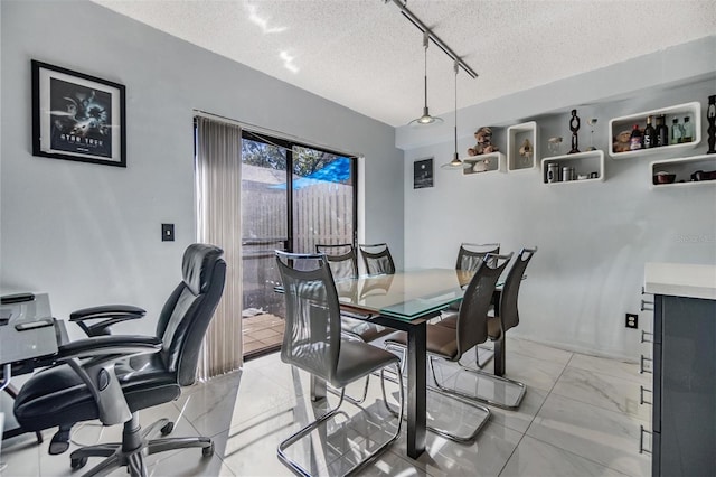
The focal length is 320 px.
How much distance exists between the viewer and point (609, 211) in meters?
2.86

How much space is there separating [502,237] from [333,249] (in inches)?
73.6

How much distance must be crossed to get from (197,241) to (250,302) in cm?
82

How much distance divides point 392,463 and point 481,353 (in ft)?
5.68

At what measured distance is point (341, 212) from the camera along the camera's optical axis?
12.7 feet

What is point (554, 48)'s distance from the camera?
2.47 metres

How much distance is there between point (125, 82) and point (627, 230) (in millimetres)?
4058

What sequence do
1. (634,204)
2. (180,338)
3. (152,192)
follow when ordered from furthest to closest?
1. (634,204)
2. (152,192)
3. (180,338)

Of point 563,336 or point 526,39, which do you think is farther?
point 563,336

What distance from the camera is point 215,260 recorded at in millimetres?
1484

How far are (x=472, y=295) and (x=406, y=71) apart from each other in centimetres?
207

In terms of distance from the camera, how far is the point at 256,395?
2240mm

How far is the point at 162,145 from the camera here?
7.35ft

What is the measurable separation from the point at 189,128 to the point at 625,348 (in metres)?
4.07

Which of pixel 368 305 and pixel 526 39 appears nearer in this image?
pixel 368 305

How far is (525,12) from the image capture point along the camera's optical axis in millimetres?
2043

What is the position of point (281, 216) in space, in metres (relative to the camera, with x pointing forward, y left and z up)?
(3.18, 0.77, 0.22)

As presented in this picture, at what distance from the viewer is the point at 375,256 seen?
126 inches

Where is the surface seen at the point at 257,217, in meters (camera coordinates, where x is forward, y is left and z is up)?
(2.99, 0.95, 0.20)

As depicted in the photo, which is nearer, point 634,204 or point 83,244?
point 83,244

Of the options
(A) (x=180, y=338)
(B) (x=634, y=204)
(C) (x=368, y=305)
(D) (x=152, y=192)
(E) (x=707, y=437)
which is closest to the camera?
(E) (x=707, y=437)

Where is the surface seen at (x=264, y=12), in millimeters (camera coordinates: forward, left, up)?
(2020, 595, 1436)

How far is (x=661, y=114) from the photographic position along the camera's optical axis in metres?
2.54
